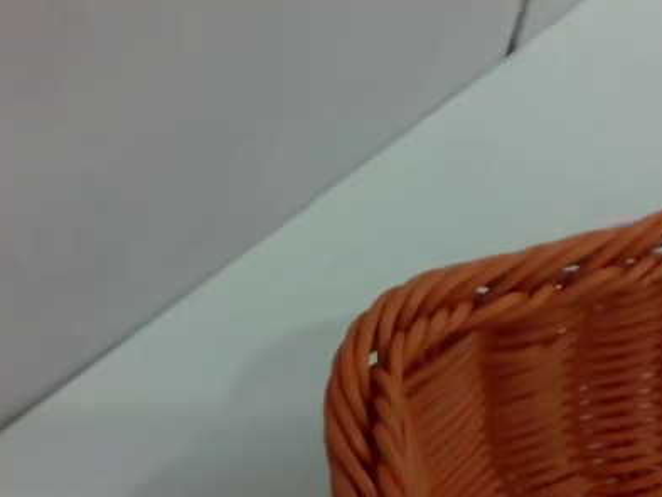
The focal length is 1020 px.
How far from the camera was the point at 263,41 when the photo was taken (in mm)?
267

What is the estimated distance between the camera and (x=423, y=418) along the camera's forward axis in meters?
0.246

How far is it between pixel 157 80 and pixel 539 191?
0.167 m

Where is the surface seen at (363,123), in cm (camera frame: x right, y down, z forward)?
(1.0, -4.1, 34.2)

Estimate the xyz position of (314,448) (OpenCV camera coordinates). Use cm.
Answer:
(-0.5, 6.2, 31.4)

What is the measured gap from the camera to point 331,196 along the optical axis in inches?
14.13

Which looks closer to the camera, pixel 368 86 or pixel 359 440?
pixel 359 440

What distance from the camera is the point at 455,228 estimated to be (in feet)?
1.167

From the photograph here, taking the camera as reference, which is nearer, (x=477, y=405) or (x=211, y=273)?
(x=477, y=405)

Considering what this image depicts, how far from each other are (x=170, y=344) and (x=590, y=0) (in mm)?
211

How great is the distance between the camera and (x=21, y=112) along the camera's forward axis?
21.9 cm

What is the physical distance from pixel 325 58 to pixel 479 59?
0.096m

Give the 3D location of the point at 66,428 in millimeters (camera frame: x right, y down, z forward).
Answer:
(-82, 56, 312)

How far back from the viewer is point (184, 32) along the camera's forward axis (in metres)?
0.241

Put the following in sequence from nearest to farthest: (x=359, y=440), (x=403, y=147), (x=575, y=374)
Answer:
(x=359, y=440)
(x=575, y=374)
(x=403, y=147)

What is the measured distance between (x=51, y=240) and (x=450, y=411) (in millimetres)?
110

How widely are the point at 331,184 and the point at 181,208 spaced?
77 millimetres

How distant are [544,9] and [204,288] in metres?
0.162

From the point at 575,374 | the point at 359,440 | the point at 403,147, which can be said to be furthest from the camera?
the point at 403,147

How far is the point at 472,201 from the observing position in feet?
1.186

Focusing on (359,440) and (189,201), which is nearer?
(359,440)

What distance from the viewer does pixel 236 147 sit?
11.58 inches

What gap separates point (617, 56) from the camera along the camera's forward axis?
398 millimetres
